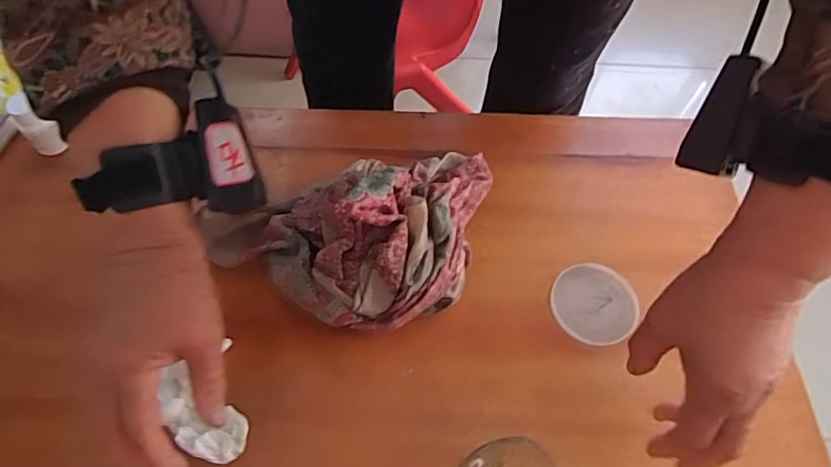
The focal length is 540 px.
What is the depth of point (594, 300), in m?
0.462
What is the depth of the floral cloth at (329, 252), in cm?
43.8
